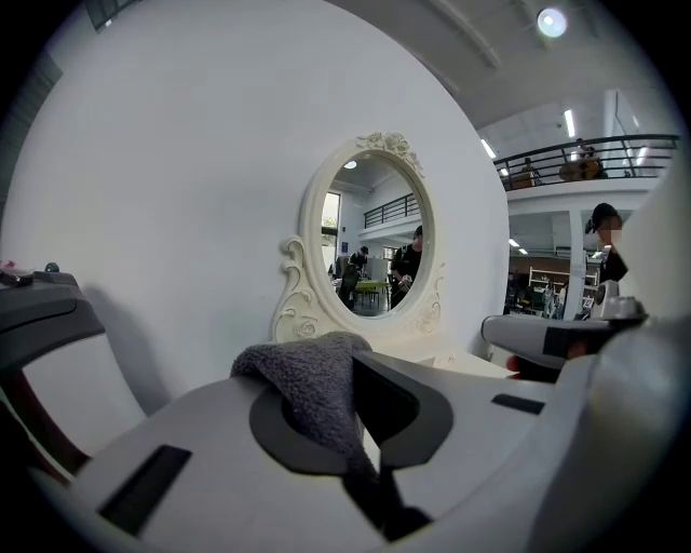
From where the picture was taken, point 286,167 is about 37.6 cm away.
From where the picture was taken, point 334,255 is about 46.6 cm away.
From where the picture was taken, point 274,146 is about 35.2 cm away.
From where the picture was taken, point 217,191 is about 31.9 cm away.
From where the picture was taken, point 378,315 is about 55.7 cm away.
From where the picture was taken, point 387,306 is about 57.8 cm away.
